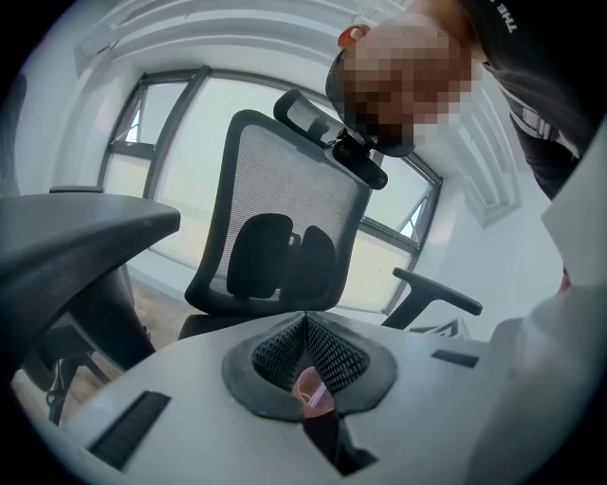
What is the depth value of the surface at <396, 318>?
(A) 341 mm
(B) 164 mm
A
Give the depth of the surface at <221, 154> relative to the camera.
(A) 912 mm
(B) 591 mm
A
For this image, determine the depth of the surface at <433, 195>.
(A) 1223 mm
(B) 673 mm
A
Work out how far the surface at <221, 154> is from the surface at <287, 135>.
(A) 519 mm
(B) 847 mm
(C) 1382 mm
B
does the camera sit more than 500 mm from the surface at <253, 268>
(A) No
(B) Yes
A
For this image, determine the depth of the surface at <232, 315>.
(A) 669 mm
(B) 359 mm
B
Camera-to-surface at <321, 252> range?
(A) 437 mm
(B) 830 mm
A
